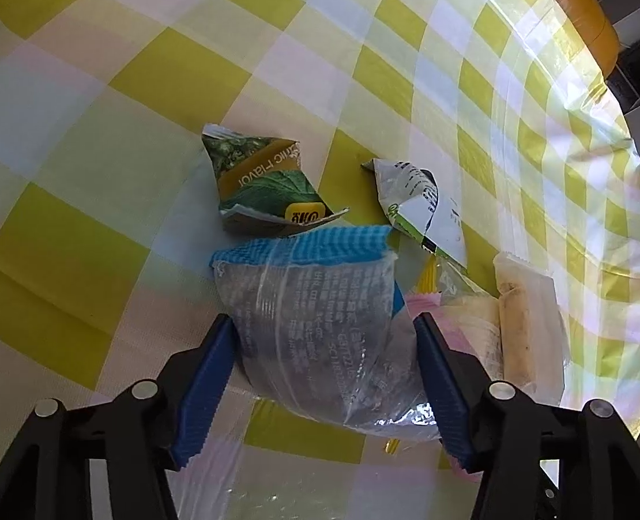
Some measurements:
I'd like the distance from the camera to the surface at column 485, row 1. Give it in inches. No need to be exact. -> 13 inches
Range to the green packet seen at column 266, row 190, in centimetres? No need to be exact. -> 12 centimetres
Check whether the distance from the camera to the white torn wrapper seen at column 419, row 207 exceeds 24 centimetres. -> No
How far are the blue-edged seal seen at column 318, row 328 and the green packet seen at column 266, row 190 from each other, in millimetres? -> 51 millimetres
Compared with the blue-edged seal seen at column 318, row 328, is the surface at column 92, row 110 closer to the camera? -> No
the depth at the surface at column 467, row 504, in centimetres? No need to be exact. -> 17 centimetres
